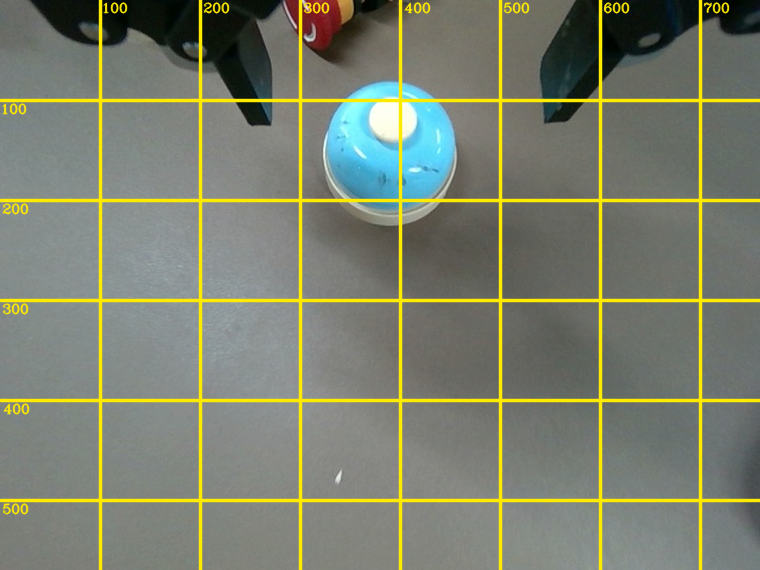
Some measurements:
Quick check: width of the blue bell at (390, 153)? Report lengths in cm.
around 5.9 centimeters
